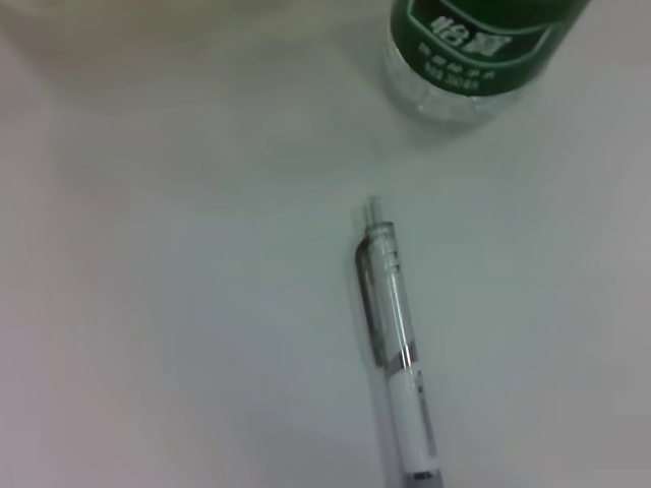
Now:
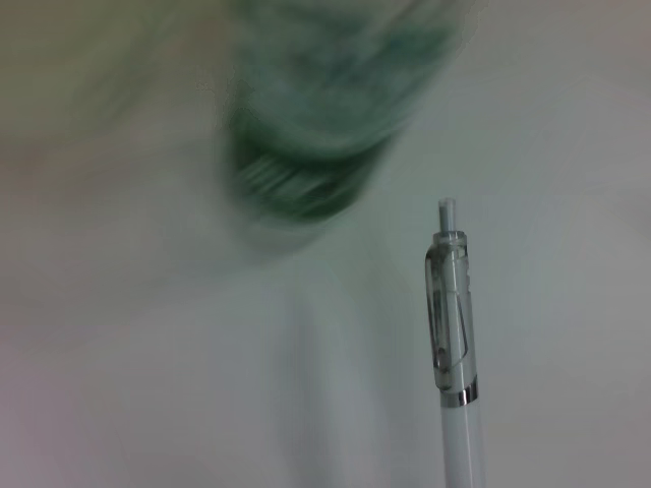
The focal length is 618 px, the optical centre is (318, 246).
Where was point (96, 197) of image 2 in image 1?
[256, 81]
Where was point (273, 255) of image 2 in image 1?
[431, 145]
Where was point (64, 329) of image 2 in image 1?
[227, 206]
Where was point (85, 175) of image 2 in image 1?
[247, 59]
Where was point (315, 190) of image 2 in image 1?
[499, 54]
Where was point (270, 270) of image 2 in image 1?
[428, 160]
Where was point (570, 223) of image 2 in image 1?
out of view
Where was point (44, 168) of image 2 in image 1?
[208, 51]
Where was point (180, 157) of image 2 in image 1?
[339, 43]
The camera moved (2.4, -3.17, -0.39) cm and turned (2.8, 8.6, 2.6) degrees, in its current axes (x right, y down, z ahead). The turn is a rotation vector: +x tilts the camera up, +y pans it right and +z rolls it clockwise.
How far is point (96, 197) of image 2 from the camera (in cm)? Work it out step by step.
Same point in image 1: (256, 81)
Lens distortion: small
With the camera's turn undone = (256, 81) rotated by (-2.8, -8.6, -2.6) degrees = (155, 114)
Shift in y = 114 - 197 = -83 px
Pixels from centre = 114 - 246 = -132 px
Depth = (focal length * move down - pixels from centre * move ahead) / shift = (618 * (-3.17) - (-132) * (-0.39)) / (-83) = (-1959.06 - 51.48) / (-83) = -2010.54 / (-83) = 24.2 cm
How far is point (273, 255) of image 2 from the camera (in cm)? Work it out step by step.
Same point in image 1: (431, 145)
Lens distortion: small
With the camera's turn undone = (431, 145) rotated by (-2.8, -8.6, -2.6) degrees = (333, 174)
Shift in y = 174 - 255 = -81 px
Pixels from centre = 174 - 246 = -72 px
Depth = (focal length * move down - pixels from centre * move ahead) / shift = (618 * (-3.17) - (-72) * (-0.39)) / (-81) = (-1959.06 - 28.08) / (-81) = -1987.14 / (-81) = 24.5 cm
